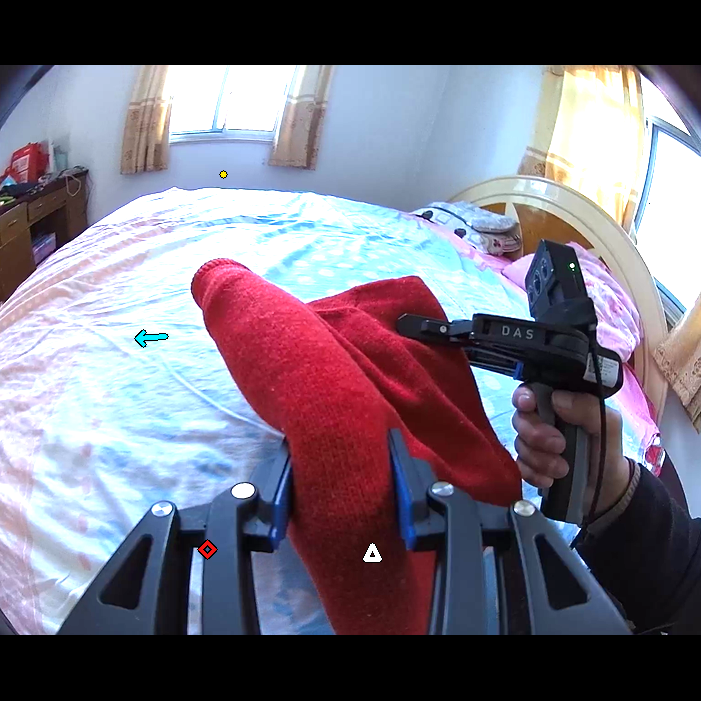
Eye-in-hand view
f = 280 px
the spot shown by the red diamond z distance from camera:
5 cm.
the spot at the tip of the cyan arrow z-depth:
26 cm.
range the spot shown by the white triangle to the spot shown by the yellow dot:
230 cm.
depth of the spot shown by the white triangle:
8 cm.
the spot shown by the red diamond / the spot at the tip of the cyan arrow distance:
31 cm.
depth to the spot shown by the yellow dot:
164 cm.
